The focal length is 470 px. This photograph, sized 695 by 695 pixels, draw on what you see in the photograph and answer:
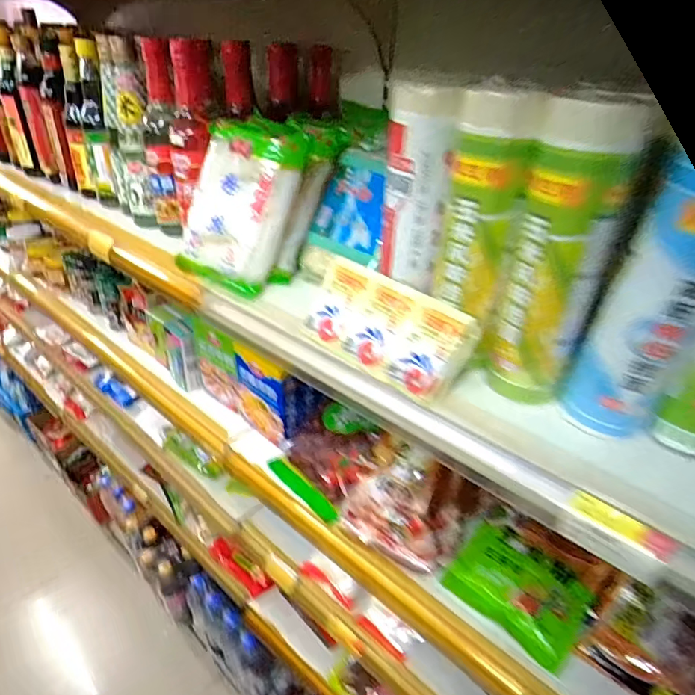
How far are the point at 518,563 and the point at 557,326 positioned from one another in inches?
13.19

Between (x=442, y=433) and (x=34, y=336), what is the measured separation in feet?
4.661

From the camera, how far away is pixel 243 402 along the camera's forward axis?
75.8cm

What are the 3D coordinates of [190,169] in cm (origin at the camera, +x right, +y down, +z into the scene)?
(-20.4, -23.2, 61.2)

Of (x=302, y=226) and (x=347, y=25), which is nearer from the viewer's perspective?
(x=302, y=226)

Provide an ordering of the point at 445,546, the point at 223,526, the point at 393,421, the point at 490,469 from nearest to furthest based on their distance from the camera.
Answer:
the point at 490,469
the point at 393,421
the point at 445,546
the point at 223,526

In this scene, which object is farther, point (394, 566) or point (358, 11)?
point (358, 11)

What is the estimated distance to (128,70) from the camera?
2.129 ft

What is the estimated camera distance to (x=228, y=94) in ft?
2.096

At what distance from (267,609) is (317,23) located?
106.5cm

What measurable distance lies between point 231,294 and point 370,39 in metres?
0.442

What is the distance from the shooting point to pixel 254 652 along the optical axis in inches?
38.74

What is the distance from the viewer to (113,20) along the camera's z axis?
109.1cm

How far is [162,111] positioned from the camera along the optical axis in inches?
25.18

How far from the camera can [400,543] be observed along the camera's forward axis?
564 mm

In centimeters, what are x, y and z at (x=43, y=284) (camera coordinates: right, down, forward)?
(-72.5, -15.1, 112.4)

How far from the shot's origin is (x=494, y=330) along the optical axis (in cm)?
41.1

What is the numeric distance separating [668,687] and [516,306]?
0.405m

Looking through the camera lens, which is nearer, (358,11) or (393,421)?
(393,421)

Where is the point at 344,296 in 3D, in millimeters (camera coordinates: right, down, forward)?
(-3, -52, 478)

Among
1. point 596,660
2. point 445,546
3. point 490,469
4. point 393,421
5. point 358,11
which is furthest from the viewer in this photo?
point 358,11

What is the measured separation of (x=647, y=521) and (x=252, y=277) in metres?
0.452

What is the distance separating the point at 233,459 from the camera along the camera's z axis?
722 millimetres
